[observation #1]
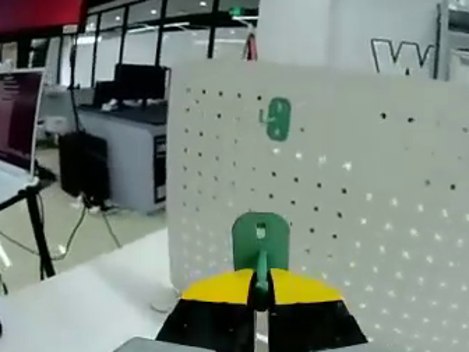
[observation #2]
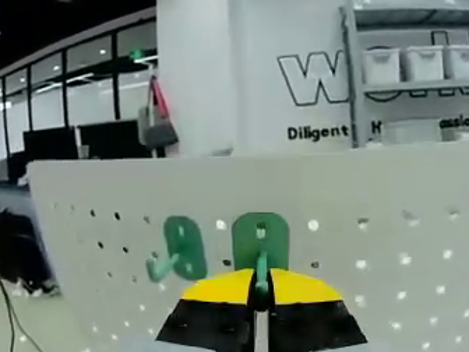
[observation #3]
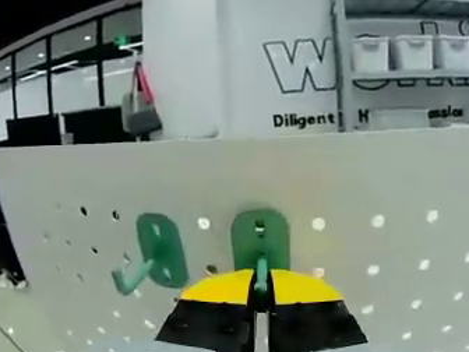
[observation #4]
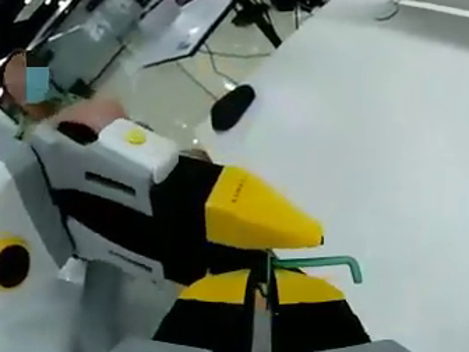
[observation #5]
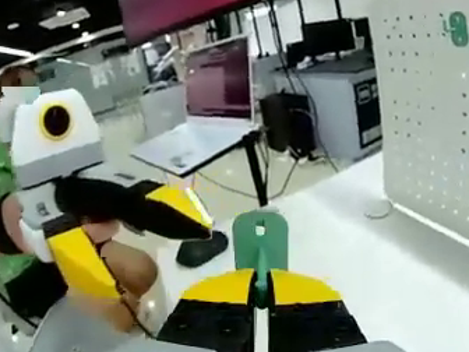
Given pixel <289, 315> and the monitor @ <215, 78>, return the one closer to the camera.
pixel <289, 315>
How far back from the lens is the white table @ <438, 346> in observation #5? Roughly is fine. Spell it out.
nine inches
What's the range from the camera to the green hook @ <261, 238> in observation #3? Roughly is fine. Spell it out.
five inches
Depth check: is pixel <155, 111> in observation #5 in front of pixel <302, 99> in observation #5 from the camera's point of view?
no
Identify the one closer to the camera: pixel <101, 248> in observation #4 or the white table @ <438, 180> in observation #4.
pixel <101, 248> in observation #4
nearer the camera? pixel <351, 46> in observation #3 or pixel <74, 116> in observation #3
pixel <351, 46> in observation #3
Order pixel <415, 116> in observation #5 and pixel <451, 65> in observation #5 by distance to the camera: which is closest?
pixel <451, 65> in observation #5
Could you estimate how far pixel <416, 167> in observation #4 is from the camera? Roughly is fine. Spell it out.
ten inches
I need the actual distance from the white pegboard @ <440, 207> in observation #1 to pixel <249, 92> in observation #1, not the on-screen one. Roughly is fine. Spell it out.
nine inches
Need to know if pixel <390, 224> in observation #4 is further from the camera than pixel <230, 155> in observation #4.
no
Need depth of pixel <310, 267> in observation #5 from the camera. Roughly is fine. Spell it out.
seventeen inches
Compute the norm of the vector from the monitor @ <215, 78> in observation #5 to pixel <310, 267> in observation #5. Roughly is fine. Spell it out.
twenty-four inches
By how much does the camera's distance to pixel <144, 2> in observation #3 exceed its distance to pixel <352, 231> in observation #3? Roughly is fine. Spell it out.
eighty-four inches
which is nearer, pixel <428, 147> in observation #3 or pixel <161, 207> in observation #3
pixel <428, 147> in observation #3
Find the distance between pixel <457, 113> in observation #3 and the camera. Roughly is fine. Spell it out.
eighty inches
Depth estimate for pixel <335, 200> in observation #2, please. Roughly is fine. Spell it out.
six inches
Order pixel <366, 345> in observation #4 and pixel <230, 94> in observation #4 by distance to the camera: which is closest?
pixel <366, 345> in observation #4
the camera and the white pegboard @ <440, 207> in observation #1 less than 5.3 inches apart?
no
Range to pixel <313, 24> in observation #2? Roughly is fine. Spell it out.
eighty-nine inches
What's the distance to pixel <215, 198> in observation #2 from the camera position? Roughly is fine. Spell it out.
six inches
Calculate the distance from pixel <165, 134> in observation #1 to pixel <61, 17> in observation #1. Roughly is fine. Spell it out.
seventy-three inches
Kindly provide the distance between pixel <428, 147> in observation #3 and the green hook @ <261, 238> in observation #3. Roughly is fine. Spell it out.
three inches
